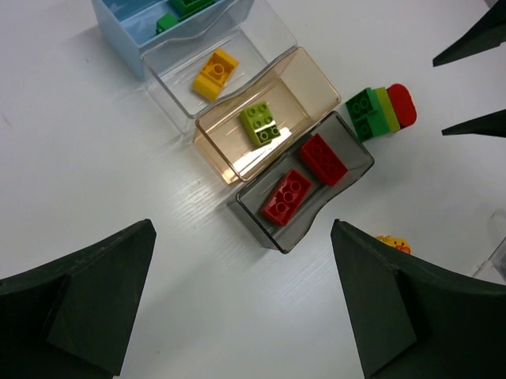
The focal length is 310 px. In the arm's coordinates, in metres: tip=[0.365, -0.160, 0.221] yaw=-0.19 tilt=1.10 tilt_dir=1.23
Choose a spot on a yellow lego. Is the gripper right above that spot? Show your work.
Yellow lego: at (213, 73)
Going straight down, the gripper lands at: (198, 244)
Error right in the image ≈ 0.009 m
Error up in the image ≈ 0.195 m
Image right, in the arm's axes = (cos(yaw), sin(yaw)) = (cos(-0.19), sin(-0.19)) = (0.982, -0.189)
Image up, in the arm's axes = (-sin(yaw), cos(yaw)) = (0.189, 0.982)
Move = error right * image right + error up * image up = 0.009 * (0.982, -0.189) + 0.195 * (0.189, 0.982) = (0.046, 0.190) m
New position = tip + move = (0.365, -0.160) + (0.046, 0.190) = (0.411, 0.030) m
Distance to move = sqrt(0.046^2 + 0.190^2) = 0.195 m
Lined up (within 0.02 m)? 0.195 >= 0.02, so no
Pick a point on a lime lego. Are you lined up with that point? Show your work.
Lime lego: at (259, 125)
Going straight down, the gripper lands at: (198, 244)
Error right in the image ≈ 0.066 m
Error up in the image ≈ 0.139 m
Image right, in the arm's axes = (cos(yaw), sin(yaw)) = (cos(-0.19), sin(-0.19)) = (0.982, -0.189)
Image up, in the arm's axes = (-sin(yaw), cos(yaw)) = (0.189, 0.982)
Move = error right * image right + error up * image up = 0.066 * (0.982, -0.189) + 0.139 * (0.189, 0.982) = (0.091, 0.124) m
New position = tip + move = (0.365, -0.160) + (0.091, 0.124) = (0.456, -0.036) m
Distance to move = sqrt(0.091^2 + 0.124^2) = 0.154 m
Lined up (within 0.02 m)? 0.154 >= 0.02, so no
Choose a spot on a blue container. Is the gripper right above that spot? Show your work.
Blue container: at (118, 31)
Going straight down, the gripper lands at: (198, 244)
Error right in the image ≈ -0.091 m
Error up in the image ≈ 0.201 m
Image right, in the arm's axes = (cos(yaw), sin(yaw)) = (cos(-0.19), sin(-0.19)) = (0.982, -0.189)
Image up, in the arm's axes = (-sin(yaw), cos(yaw)) = (0.189, 0.982)
Move = error right * image right + error up * image up = -0.091 * (0.982, -0.189) + 0.201 * (0.189, 0.982) = (-0.051, 0.215) m
New position = tip + move = (0.365, -0.160) + (-0.051, 0.215) = (0.314, 0.055) m
Distance to move = sqrt((-0.051)^2 + 0.215^2) = 0.221 m
Lined up (within 0.02 m)? 0.221 >= 0.02, so no
